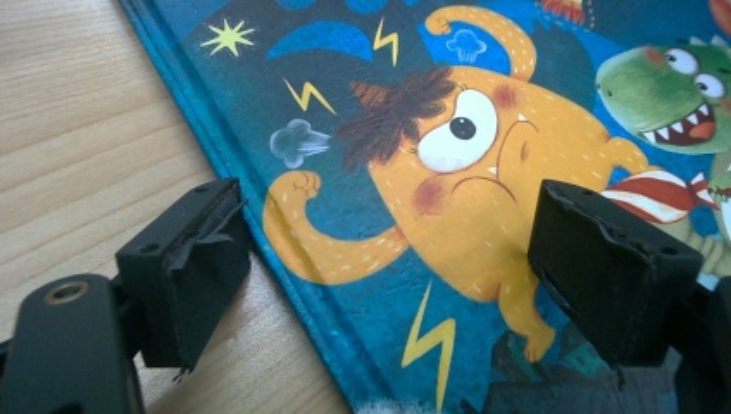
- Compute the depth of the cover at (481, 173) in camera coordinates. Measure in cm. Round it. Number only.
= 11
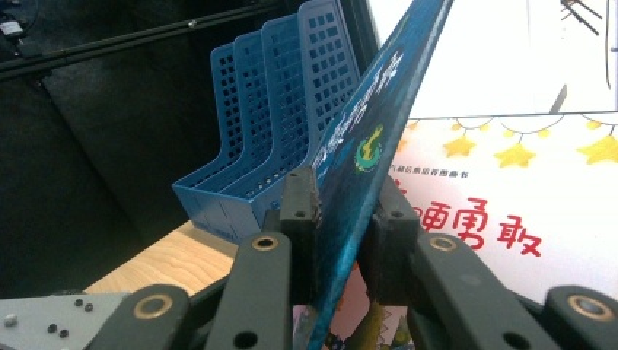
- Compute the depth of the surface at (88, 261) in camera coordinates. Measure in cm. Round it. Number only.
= 112
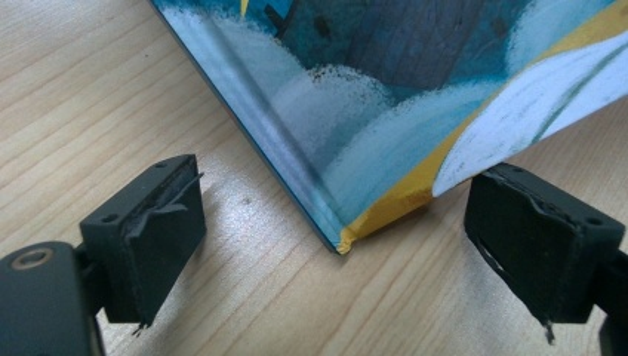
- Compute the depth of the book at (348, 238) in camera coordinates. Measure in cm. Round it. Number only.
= 10
